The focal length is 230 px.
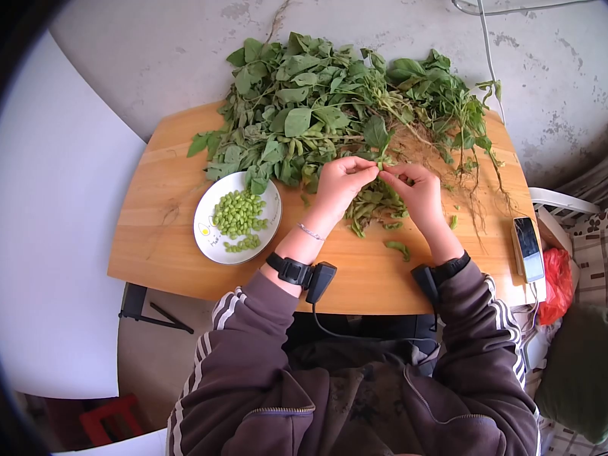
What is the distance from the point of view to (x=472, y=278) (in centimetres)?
29.4

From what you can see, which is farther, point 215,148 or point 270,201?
point 215,148

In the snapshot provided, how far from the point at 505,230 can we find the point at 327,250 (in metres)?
0.407

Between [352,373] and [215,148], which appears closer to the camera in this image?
[352,373]

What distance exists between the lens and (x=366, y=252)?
1.383ft

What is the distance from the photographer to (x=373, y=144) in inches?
17.61

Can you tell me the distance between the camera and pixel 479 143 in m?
0.399

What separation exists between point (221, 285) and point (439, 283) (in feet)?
1.341

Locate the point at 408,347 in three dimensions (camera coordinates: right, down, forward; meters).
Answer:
(0.243, 0.286, 0.465)

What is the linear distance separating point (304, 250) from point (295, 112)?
273 mm

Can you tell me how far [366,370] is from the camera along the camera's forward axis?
0.976ft

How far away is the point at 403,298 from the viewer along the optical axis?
1.268ft

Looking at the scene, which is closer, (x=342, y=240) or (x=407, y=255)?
(x=407, y=255)

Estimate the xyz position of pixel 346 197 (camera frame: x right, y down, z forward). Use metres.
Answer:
(0.066, -0.048, 0.359)

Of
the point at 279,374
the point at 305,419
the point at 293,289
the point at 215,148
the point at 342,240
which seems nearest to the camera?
the point at 305,419

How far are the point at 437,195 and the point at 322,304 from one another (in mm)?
274

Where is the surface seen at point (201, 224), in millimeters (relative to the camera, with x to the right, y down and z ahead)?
(-225, -9, 477)

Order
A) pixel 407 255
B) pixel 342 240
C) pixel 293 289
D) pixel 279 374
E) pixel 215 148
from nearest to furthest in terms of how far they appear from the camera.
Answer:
pixel 279 374 < pixel 293 289 < pixel 407 255 < pixel 342 240 < pixel 215 148

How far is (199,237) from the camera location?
0.465m

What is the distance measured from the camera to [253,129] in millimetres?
486

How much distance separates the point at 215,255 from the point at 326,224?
0.783 feet

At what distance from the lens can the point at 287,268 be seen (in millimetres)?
352

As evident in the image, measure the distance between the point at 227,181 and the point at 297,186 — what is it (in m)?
0.165
